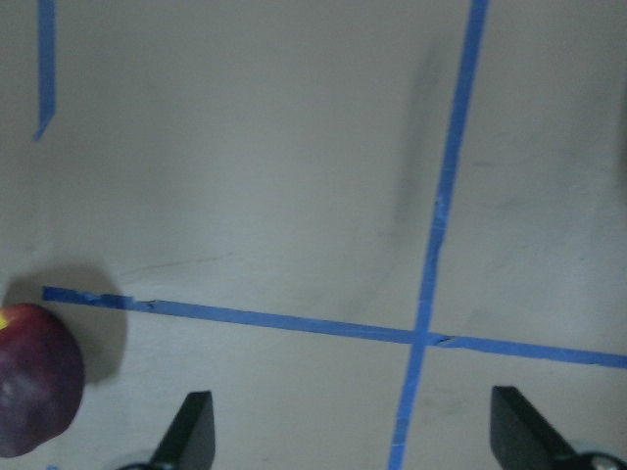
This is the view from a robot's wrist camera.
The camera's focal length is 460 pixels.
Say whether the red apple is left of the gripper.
yes
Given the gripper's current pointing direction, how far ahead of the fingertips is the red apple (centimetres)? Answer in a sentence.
The red apple lies ahead of the gripper tips, along the gripper axis, by 9.7 cm.
